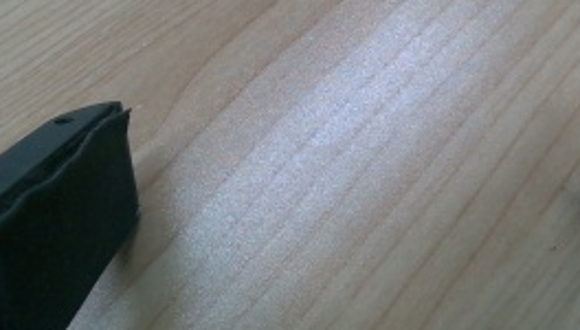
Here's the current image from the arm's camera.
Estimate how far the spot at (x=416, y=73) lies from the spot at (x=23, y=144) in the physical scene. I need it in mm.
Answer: 78 mm.
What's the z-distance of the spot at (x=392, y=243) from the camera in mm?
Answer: 95 mm.
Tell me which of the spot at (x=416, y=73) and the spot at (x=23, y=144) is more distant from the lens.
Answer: The spot at (x=416, y=73).
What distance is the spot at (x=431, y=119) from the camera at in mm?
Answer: 102 mm.
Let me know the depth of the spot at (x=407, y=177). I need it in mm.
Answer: 99 mm.
